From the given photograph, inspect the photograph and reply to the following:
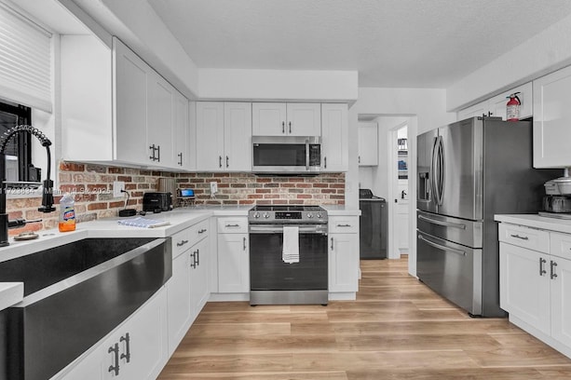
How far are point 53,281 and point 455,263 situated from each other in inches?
124

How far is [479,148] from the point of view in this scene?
2.72 m

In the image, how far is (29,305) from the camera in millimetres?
794

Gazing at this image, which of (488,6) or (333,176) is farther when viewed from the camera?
(333,176)

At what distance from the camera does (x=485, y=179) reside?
2.70 m

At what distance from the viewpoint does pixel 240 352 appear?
7.27 ft

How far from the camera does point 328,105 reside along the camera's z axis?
3.45 meters

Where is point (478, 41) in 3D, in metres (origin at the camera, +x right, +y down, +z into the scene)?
(1.68, -1.29, 2.68)

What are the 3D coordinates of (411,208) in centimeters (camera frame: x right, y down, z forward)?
(165, 24, 403)

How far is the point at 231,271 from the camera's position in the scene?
3.11 metres

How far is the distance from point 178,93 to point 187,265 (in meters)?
1.71

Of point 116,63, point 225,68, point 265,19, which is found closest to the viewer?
point 116,63

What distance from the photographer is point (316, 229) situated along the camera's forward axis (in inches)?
120

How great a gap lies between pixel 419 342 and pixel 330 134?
2169 millimetres

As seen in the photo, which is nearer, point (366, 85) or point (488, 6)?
point (488, 6)

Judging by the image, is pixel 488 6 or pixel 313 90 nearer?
pixel 488 6

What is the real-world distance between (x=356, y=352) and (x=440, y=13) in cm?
252

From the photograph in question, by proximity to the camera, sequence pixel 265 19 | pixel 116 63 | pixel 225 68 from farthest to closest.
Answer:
pixel 225 68 → pixel 265 19 → pixel 116 63

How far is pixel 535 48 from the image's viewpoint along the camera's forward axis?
256 centimetres

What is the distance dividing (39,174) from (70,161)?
0.36 meters

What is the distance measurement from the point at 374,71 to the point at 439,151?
1102 millimetres

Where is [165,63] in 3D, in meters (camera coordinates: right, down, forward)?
(-0.93, -0.98, 2.43)

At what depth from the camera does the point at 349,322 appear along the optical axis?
2680 mm
